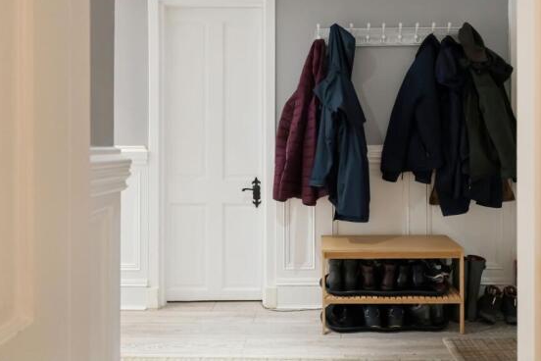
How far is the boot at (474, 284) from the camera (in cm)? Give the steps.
Edge pixels: (475, 255), (475, 320)
True size ≈ 41.7 cm
Apparent size = 320 - 255 = 65 px
Focal length ≈ 430 px
Distance from the camera = focal length × true size / apparent size = 430 × 41.7 / 65 = 275.9 cm
